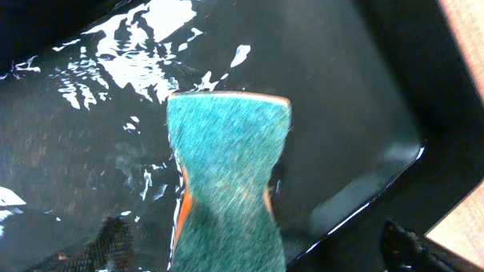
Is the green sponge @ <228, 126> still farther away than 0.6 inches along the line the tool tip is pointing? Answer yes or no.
Yes

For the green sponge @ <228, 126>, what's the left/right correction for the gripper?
1 centimetre left.

